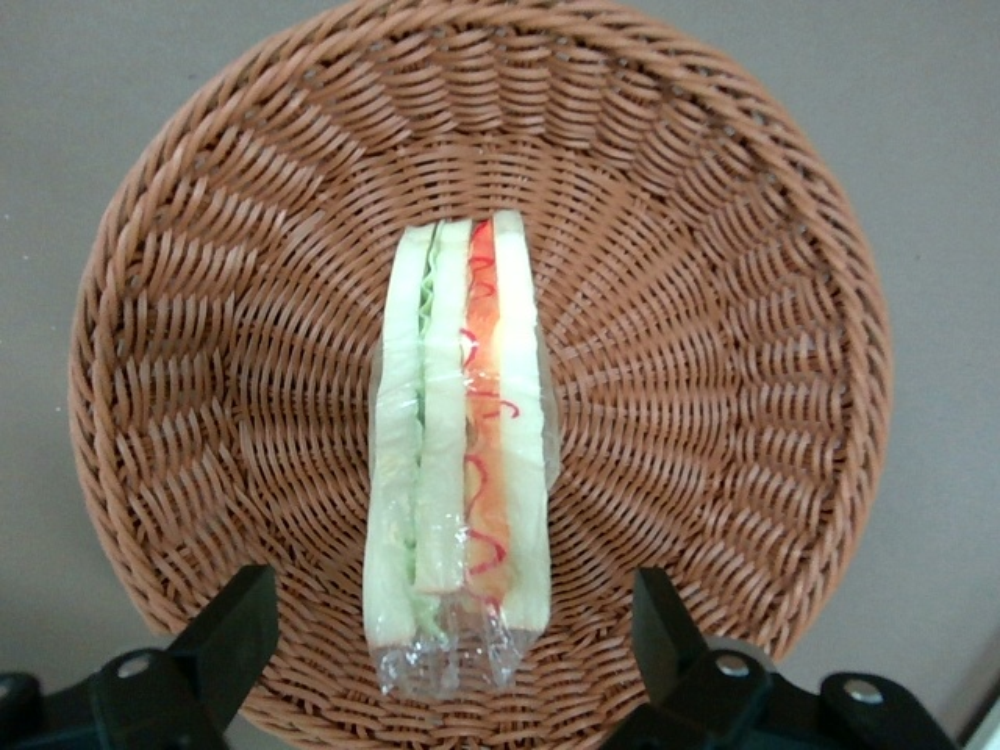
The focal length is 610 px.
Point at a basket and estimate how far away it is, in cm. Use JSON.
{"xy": [710, 297], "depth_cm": 25.3}
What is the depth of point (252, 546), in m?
0.255
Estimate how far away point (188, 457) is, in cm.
24.1
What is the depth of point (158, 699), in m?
0.096
